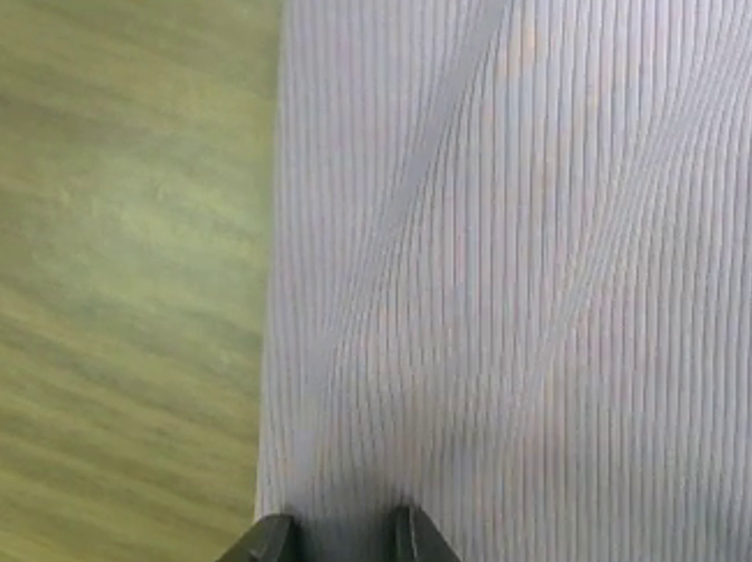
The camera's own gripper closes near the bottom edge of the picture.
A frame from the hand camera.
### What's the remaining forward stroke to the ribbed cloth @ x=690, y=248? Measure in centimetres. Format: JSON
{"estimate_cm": 2.3}

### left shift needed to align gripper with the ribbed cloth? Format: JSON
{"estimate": false}

